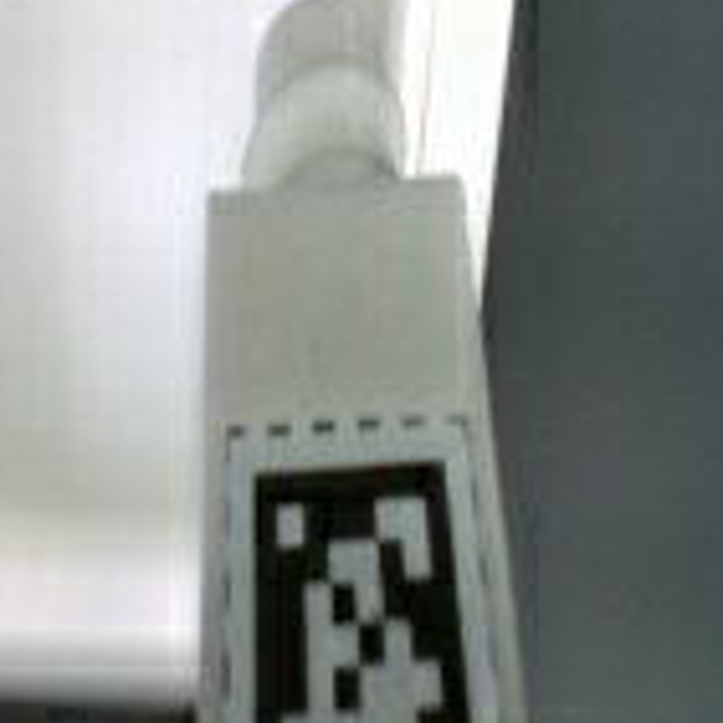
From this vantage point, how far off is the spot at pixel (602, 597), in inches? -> 11.9
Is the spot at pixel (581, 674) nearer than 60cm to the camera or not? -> yes
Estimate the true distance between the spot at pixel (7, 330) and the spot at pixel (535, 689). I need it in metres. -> 0.200
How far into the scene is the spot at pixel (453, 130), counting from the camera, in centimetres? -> 21.7
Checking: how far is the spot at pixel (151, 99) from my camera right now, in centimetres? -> 22.9
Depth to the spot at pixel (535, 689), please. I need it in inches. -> 12.2
